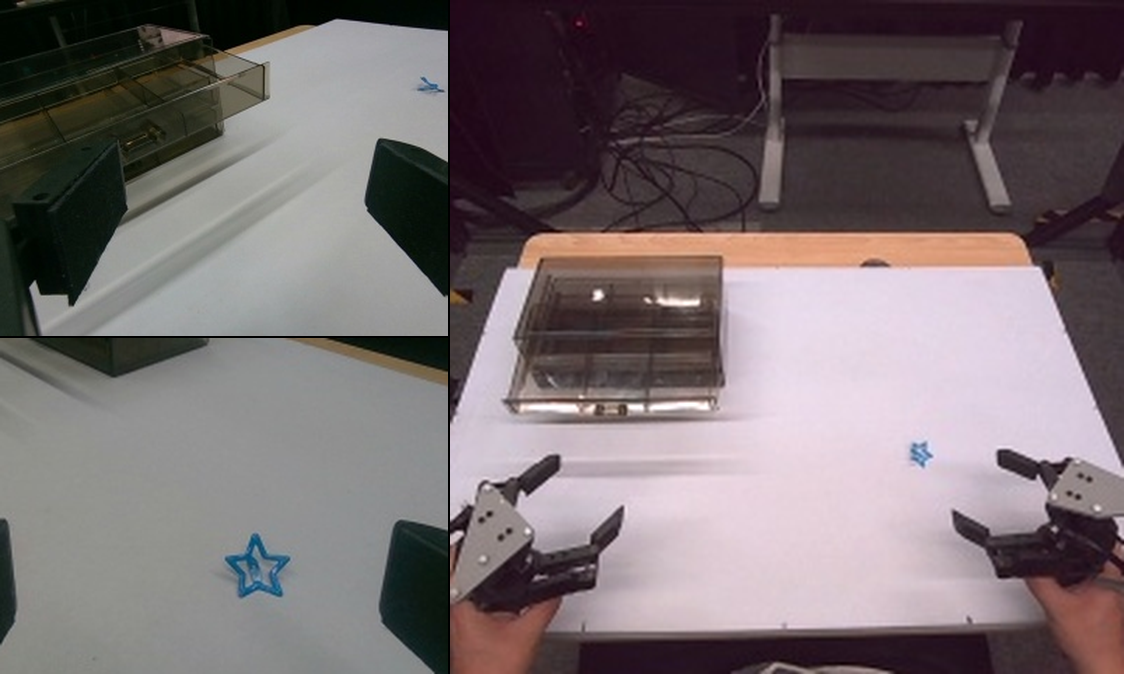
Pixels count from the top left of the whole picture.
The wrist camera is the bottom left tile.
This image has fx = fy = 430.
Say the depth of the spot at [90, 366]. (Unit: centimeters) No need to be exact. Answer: Roughly 40 centimeters
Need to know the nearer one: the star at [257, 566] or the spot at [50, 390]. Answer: The star at [257, 566]
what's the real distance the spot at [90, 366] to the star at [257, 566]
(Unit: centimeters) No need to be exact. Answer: Roughly 29 centimeters
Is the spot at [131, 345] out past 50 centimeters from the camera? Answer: No
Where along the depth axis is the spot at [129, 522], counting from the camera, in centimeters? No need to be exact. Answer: Roughly 23 centimeters
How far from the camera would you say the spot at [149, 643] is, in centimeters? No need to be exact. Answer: Roughly 18 centimeters
